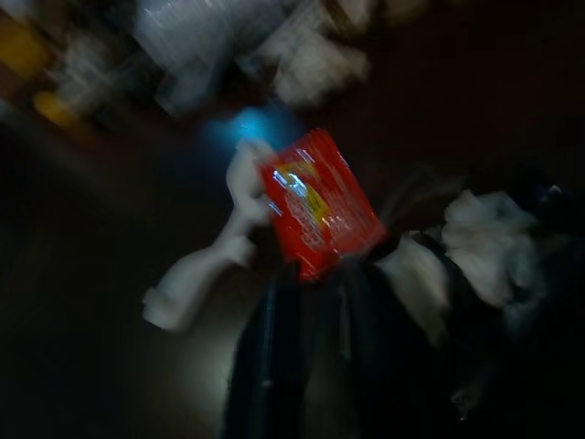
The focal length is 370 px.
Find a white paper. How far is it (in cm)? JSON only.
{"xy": [484, 241], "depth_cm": 12.8}
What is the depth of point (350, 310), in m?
0.08
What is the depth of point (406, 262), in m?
0.13
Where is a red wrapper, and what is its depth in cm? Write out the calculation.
Position in the image: (320, 206)
Endpoints: (275, 228), (357, 180)
Size in the image = √((357 - 275)² + (228 - 180)²) = 95 px
True size ≈ 4.6 cm
Depth = focal length · true size / size in the image = 370 · 4.6 / 95 = 17.9 cm
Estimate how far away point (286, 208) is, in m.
0.18
